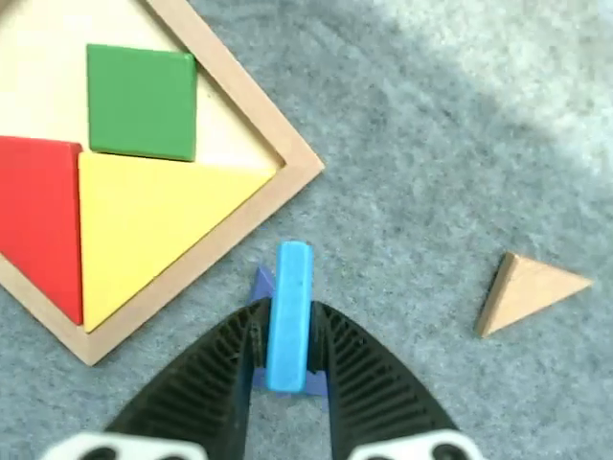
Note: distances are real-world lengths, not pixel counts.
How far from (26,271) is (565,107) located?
0.21 metres

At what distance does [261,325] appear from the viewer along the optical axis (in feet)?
0.37

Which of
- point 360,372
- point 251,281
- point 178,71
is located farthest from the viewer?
point 251,281

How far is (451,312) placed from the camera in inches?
6.91

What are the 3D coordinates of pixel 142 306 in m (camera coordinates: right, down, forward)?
(-0.066, 0.028, 0.163)

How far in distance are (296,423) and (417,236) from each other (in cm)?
9.4

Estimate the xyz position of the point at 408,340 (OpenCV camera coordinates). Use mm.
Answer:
(37, 45, 178)

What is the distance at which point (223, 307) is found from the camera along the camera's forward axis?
0.17 m

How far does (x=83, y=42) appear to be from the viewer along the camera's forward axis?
150 millimetres

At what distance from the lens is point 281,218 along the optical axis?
6.53 inches

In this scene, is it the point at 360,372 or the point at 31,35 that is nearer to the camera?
the point at 360,372

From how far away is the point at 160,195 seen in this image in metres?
0.15

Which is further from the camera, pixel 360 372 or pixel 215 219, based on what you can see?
pixel 215 219

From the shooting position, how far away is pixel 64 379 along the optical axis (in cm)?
17.8

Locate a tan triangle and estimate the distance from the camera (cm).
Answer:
(525, 289), 16.4 cm

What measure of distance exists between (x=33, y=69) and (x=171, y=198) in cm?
6.6

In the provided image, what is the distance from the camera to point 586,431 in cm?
18.9

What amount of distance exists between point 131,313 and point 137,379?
3.4 centimetres
